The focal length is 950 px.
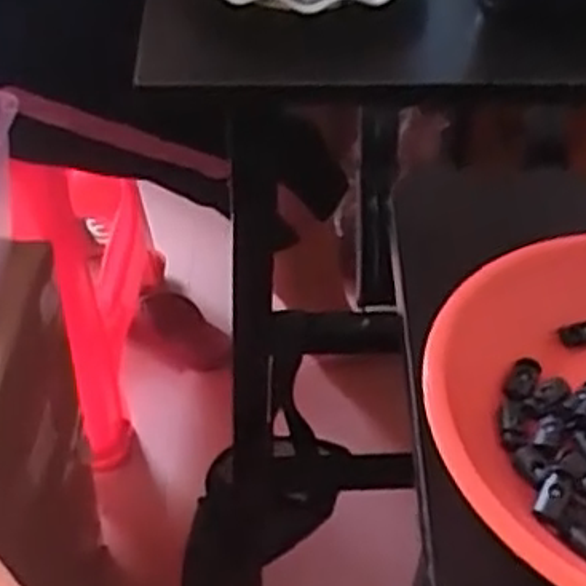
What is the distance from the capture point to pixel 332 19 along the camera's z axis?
2.013 ft

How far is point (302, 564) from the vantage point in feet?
3.585

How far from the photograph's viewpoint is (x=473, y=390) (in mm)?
373

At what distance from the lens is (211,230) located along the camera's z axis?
1487mm

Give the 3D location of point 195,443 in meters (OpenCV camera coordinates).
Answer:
(-0.137, 0.211, 1.335)

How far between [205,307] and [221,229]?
18.4 centimetres

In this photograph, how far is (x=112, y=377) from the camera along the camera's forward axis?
4.283 ft

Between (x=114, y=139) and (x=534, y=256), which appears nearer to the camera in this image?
(x=534, y=256)

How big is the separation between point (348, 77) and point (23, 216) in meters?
0.646

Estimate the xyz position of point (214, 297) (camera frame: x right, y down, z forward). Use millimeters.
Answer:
(-132, 8, 1592)

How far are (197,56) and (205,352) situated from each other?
88.9cm

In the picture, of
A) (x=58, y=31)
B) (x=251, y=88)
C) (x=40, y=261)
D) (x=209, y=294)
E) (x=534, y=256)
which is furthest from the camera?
(x=209, y=294)

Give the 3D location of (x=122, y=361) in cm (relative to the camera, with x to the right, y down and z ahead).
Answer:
(-24.6, 9.9, 136.1)

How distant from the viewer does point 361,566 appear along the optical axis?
3.565 ft

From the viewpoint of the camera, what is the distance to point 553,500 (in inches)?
13.33

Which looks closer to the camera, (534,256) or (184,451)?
(534,256)

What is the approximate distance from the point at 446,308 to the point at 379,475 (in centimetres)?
55.7

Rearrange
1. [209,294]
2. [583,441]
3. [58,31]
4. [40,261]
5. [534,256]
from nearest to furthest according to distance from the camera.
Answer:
[583,441], [534,256], [40,261], [58,31], [209,294]

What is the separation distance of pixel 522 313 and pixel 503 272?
0.77 inches

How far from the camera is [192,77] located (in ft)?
1.813

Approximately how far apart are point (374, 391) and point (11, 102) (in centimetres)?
74.1

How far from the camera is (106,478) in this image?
1270 millimetres

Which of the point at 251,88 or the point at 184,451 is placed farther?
the point at 184,451
